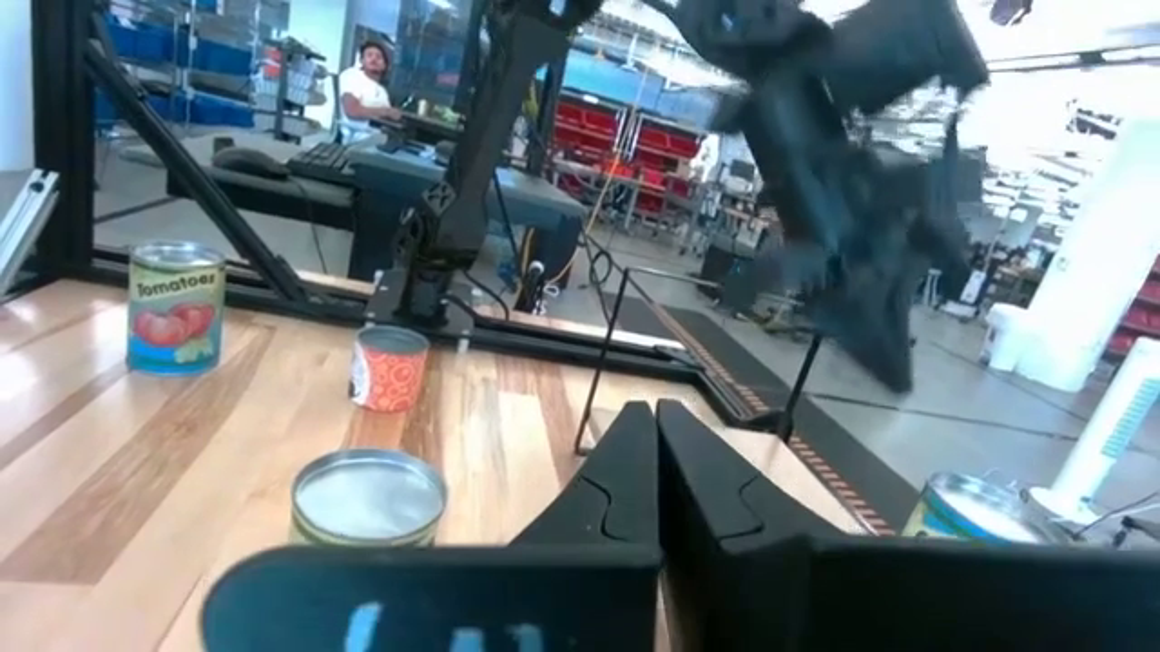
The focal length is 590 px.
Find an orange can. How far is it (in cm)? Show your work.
Position in the image: (388, 363)
Opposite edges: (381, 409), (394, 327)
Size in pixels = √((394 − 381)² + (409 − 327)²) = 83 px
Actual size ≈ 7.7 cm
Distance = focal length × actual size / size in pixels = 590 × 7.7 / 83 = 54.7 cm
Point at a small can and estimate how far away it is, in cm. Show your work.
Position in the image: (174, 268)
Opposite edges: (175, 374), (178, 242)
Size in pixels = √((178 − 175)² + (374 − 242)²) = 132 px
Actual size ≈ 11.2 cm
Distance = focal length × actual size / size in pixels = 590 × 11.2 / 132 = 50.1 cm
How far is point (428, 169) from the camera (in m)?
1.06
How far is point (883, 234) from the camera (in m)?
0.33
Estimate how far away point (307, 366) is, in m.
0.57
